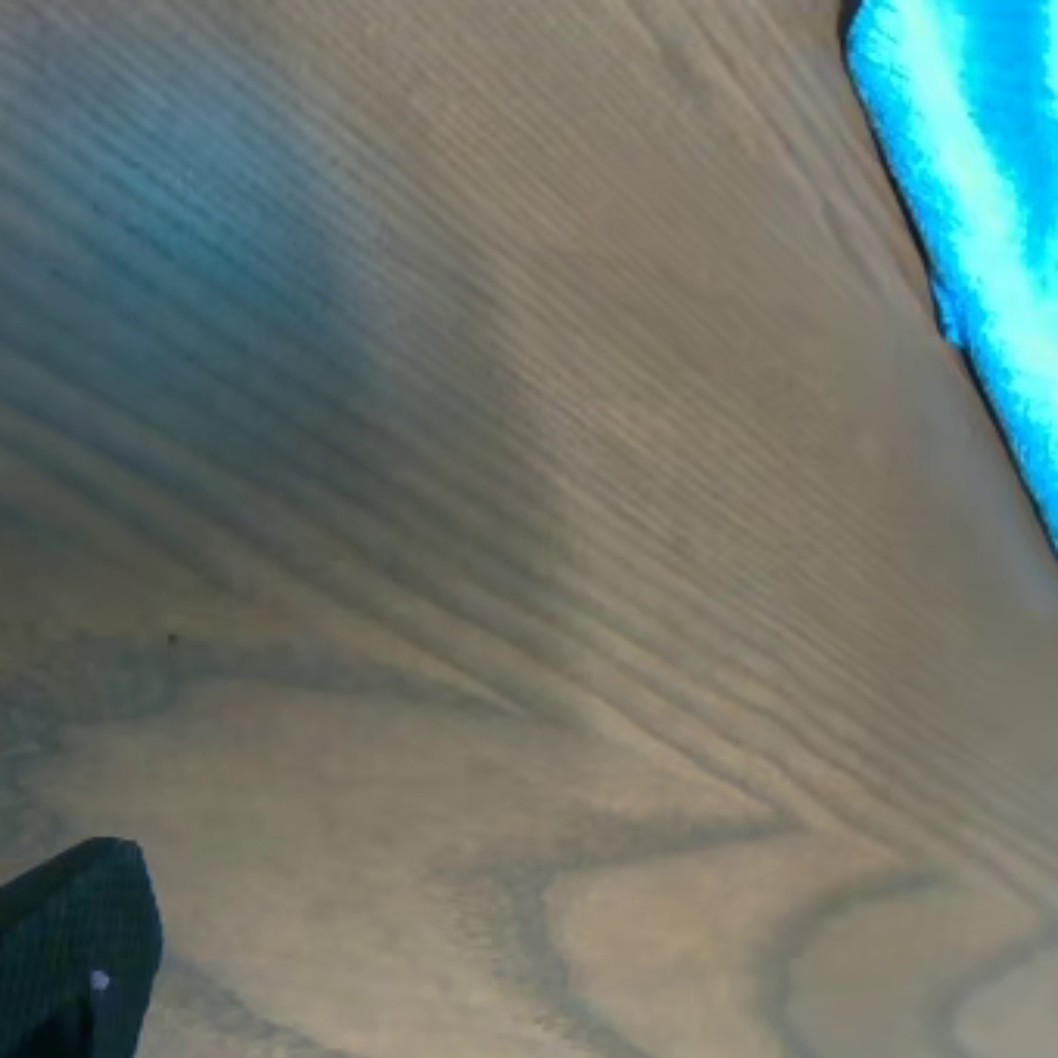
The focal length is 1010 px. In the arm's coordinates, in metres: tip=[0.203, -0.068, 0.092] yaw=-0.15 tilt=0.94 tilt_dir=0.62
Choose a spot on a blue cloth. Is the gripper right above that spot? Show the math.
Blue cloth: pixel (981, 38)
Spot straight below the gripper: (153, 782)
Gap right in the image ~ 0.241 m
Gap up in the image ~ 0.232 m
Image right, in the arm's axes = (cos(yaw), sin(yaw)) = (cos(-0.15), sin(-0.15)) = (0.989, -0.149)
Image up, in the arm's axes = (-sin(yaw), cos(yaw)) = (0.149, 0.989)
Move = gap right * image right + gap up * image up = 0.241 * (0.989, -0.149) + 0.232 * (0.149, 0.989) = (0.273, 0.194) m
Goal = tip + move = (0.203, -0.068) + (0.273, 0.194) = (0.476, 0.126) m
Distance to move = sqrt(0.273**2 + 0.194**2) = 0.335 m
Lined up (within 0.02 m)? 0.335 >= 0.02, so no
